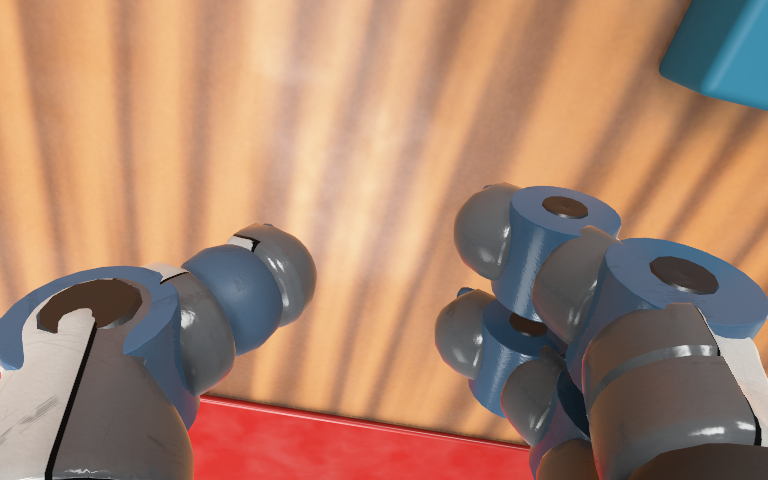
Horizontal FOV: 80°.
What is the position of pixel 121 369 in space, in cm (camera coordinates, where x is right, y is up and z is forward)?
(-3.8, -1.9, 6.6)

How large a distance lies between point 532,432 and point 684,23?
24.3cm

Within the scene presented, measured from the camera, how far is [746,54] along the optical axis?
0.676 ft

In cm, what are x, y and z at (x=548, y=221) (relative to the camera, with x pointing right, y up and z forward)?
(3.1, 0.3, 8.6)

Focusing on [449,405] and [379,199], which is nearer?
[379,199]

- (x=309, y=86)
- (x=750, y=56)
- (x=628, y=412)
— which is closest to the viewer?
(x=628, y=412)

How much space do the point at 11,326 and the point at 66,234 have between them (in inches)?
11.90

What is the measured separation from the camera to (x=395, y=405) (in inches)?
16.13

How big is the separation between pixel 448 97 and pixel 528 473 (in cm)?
37.0

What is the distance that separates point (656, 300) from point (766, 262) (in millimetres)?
344

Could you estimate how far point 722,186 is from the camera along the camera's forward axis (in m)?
0.293

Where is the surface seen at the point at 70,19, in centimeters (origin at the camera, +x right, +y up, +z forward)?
(-17.1, 12.0, 25.1)

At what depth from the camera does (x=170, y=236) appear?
322 millimetres

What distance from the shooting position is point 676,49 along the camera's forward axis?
0.240 meters

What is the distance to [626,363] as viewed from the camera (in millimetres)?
61

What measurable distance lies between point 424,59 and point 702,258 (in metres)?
0.211

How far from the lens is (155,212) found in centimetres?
31.3

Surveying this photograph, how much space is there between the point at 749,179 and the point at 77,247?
1.488 ft

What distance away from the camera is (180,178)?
299mm

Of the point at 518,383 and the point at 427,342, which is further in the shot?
the point at 427,342

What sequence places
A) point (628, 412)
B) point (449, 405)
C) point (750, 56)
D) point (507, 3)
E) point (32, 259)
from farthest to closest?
point (449, 405), point (32, 259), point (507, 3), point (750, 56), point (628, 412)

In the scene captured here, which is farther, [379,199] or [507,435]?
[507,435]

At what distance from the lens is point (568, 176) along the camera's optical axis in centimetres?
29.2
